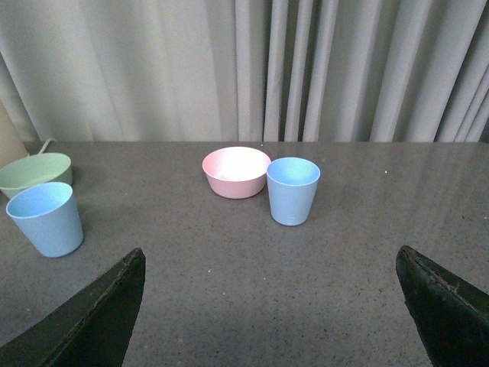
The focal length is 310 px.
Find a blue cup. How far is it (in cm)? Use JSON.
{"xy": [43, 215], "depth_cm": 36.8}
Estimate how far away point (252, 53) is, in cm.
58.9
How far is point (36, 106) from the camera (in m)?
0.698
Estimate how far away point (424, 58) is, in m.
0.606
